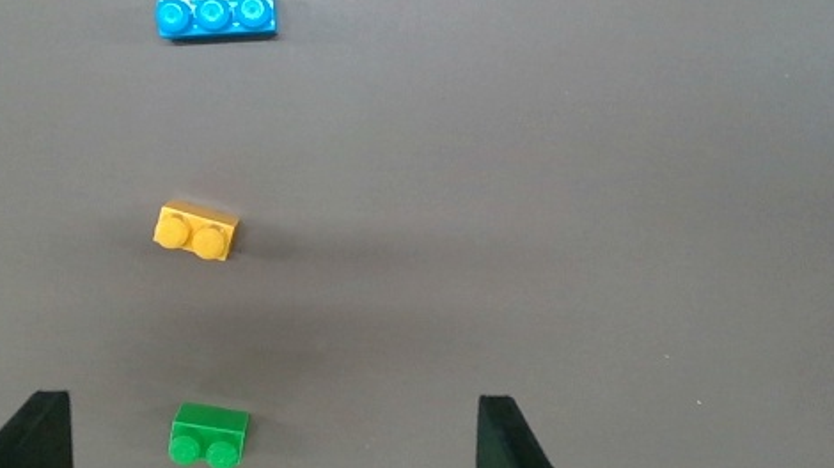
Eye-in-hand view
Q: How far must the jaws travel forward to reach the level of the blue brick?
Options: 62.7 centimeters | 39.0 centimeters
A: 39.0 centimeters
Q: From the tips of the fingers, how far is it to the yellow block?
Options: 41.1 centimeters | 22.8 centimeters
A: 41.1 centimeters
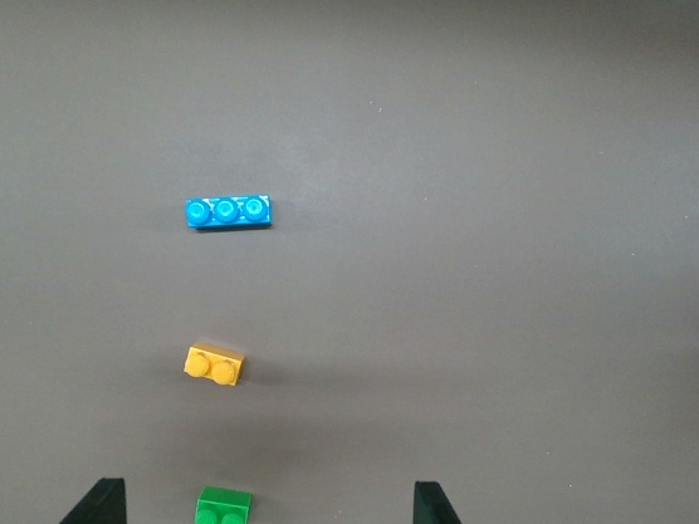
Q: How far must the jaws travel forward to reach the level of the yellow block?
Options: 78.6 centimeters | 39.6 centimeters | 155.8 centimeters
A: 39.6 centimeters
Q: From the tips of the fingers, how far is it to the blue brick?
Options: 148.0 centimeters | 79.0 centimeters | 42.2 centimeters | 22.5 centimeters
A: 42.2 centimeters
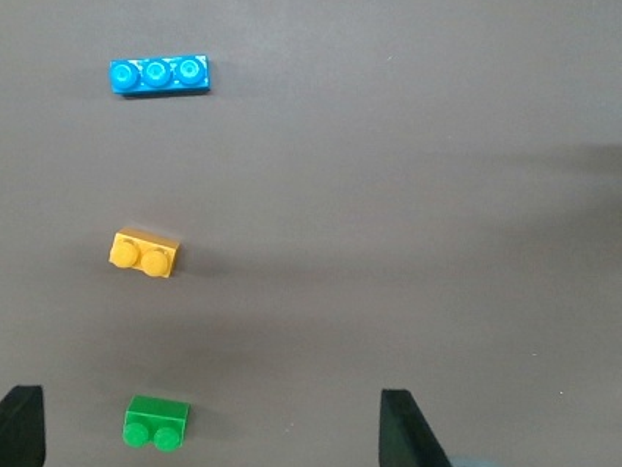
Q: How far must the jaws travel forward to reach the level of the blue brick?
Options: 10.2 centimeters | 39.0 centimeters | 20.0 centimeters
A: 39.0 centimeters
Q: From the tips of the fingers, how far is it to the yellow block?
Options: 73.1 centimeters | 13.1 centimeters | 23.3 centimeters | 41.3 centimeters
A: 41.3 centimeters
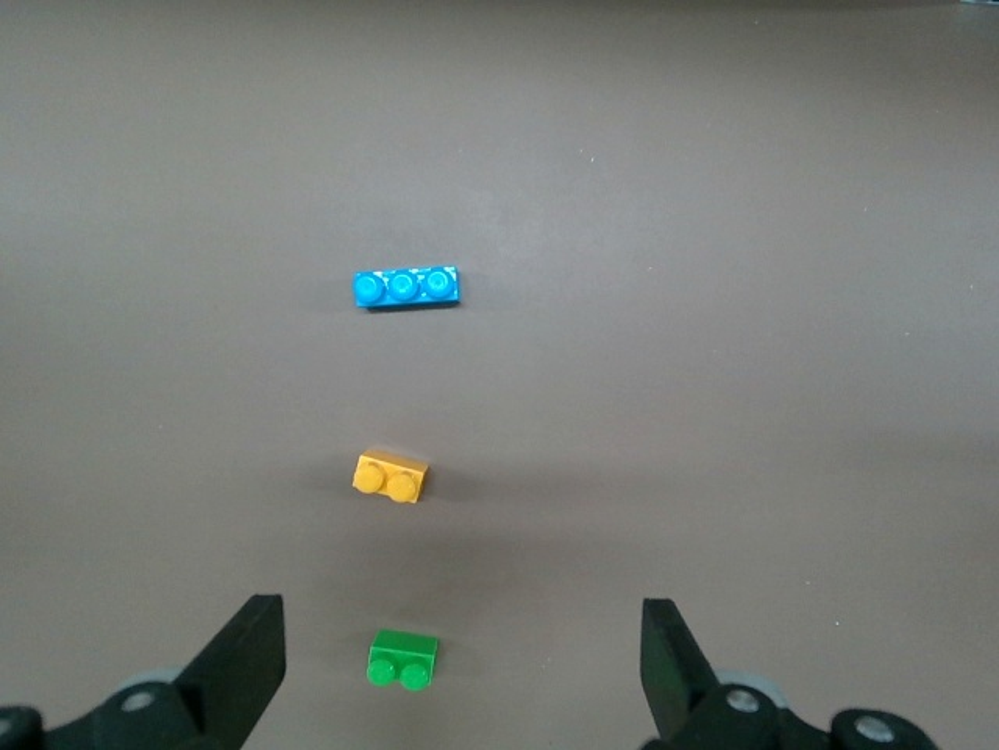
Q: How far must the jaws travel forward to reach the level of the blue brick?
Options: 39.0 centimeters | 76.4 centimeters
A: 39.0 centimeters
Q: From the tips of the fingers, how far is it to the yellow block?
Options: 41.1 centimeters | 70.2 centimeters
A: 41.1 centimeters
